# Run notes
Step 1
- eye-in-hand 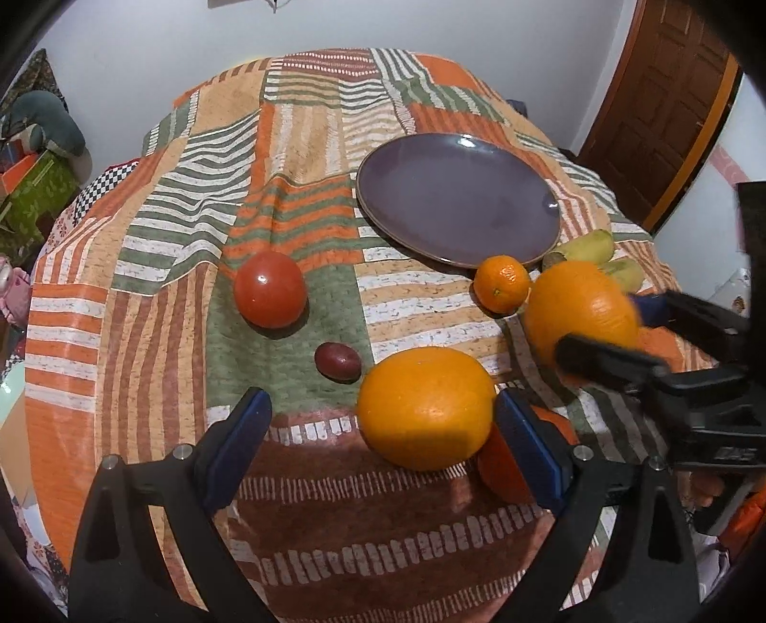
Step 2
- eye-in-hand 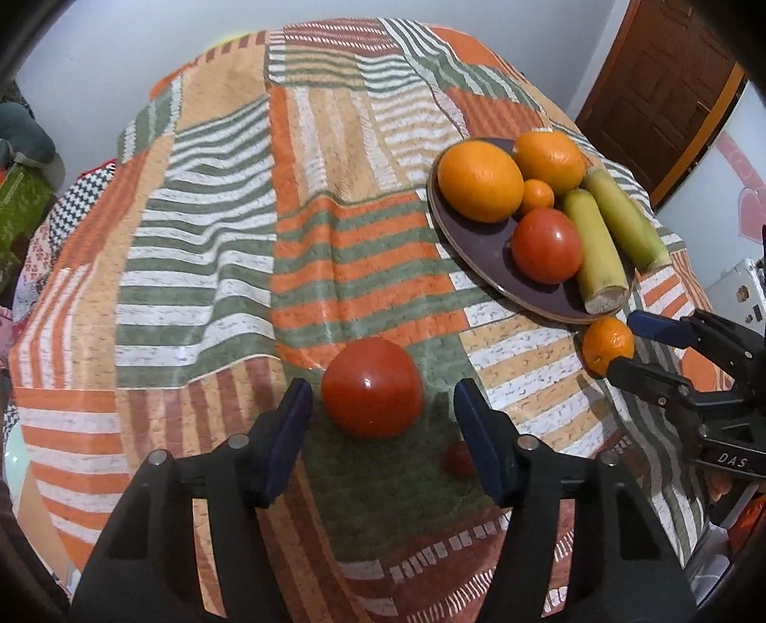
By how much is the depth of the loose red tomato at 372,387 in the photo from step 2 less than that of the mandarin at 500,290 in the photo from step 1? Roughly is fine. 2 in.
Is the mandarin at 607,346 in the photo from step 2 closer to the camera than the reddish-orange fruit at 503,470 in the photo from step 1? Nope.
